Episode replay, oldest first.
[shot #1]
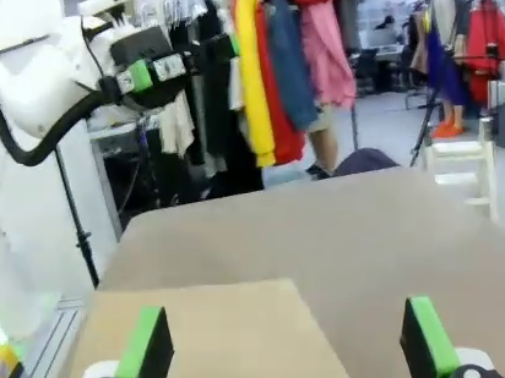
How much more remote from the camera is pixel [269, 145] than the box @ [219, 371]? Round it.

1.5 m

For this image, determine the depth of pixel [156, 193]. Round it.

3.0 m

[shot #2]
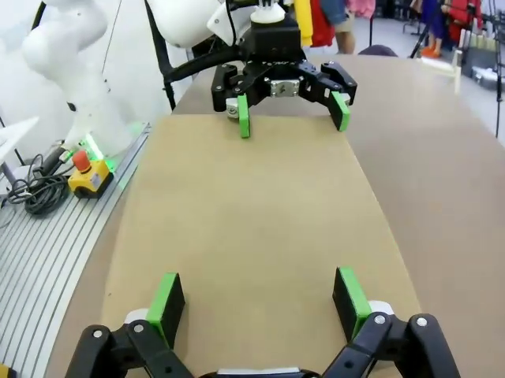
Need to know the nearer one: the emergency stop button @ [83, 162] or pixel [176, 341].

pixel [176, 341]

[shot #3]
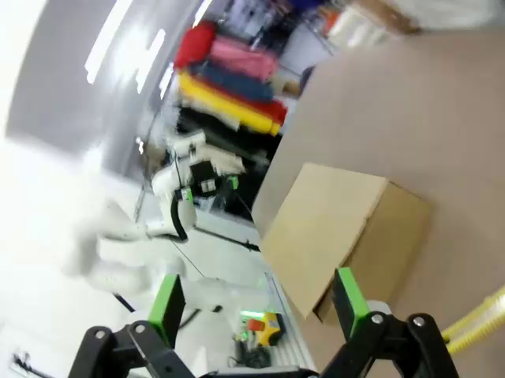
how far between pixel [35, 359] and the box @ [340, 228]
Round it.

2.7 m

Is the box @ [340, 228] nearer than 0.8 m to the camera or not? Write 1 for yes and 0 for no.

1

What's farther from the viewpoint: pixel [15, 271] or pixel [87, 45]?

pixel [87, 45]

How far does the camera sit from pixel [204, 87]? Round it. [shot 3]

1.8 m

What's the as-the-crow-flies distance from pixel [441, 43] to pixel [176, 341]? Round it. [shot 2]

4.0 m

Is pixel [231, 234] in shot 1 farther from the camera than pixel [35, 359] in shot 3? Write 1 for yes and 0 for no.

0

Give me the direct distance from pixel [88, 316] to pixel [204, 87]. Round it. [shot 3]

1.8 m

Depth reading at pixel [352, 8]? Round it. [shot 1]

1.8 m

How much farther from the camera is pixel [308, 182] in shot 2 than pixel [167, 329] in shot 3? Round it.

0.1 m

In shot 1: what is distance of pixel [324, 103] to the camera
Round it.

1.9 m

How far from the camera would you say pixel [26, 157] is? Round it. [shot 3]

1.6 m

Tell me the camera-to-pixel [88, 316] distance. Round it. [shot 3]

1.6 m

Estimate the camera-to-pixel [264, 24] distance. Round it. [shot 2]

0.3 m

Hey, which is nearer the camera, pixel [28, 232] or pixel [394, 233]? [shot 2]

pixel [394, 233]

